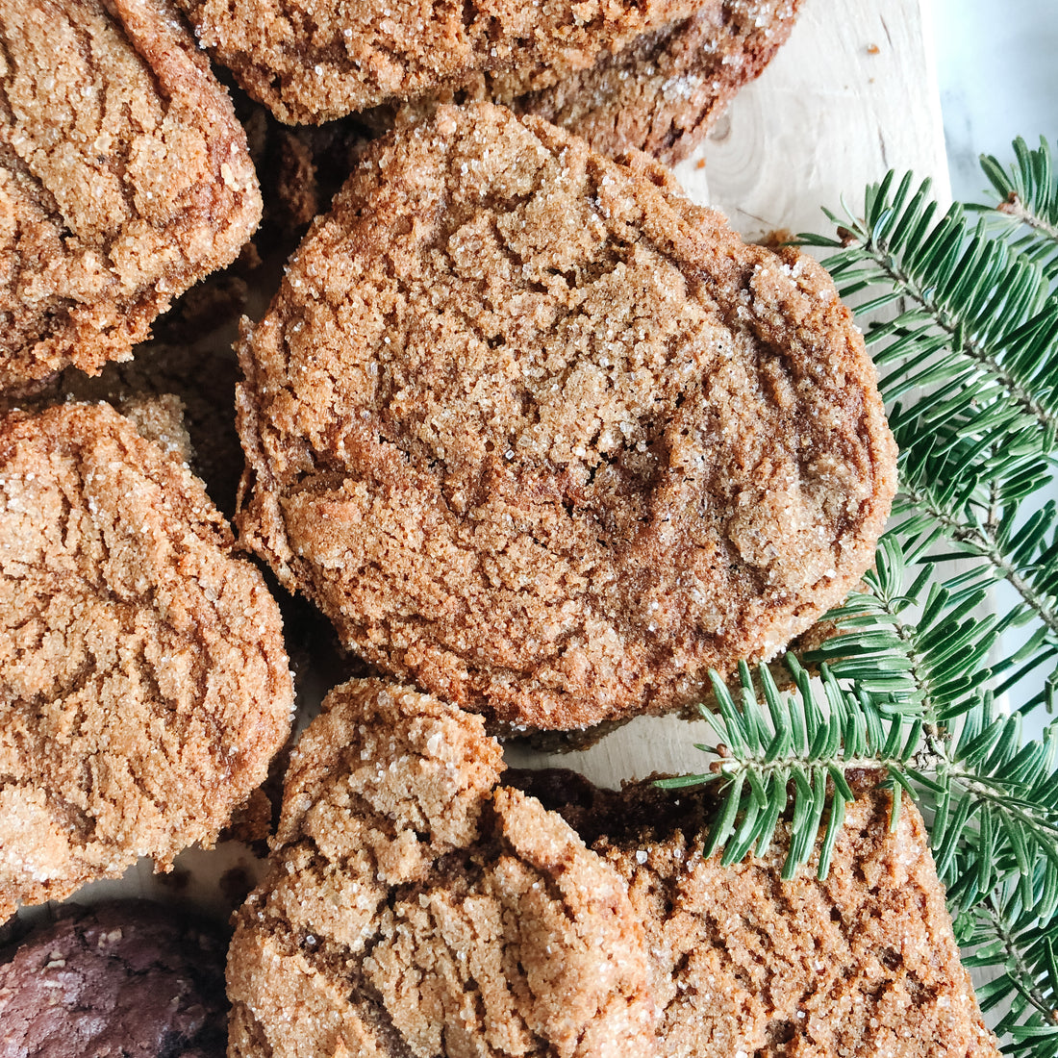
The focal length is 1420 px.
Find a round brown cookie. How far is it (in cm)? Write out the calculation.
Pixel: (554, 427)
Edges: (274, 306), (867, 560)
Size in the image = √((867 - 274)² + (560 - 306)²) = 645 px
Real size ≈ 8.2 cm
Distance = focal length × real size / size in the image = 1420 × 8.2 / 645 = 18.1 cm
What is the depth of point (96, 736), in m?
0.18
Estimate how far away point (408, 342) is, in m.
0.18
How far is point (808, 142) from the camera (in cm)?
21.4
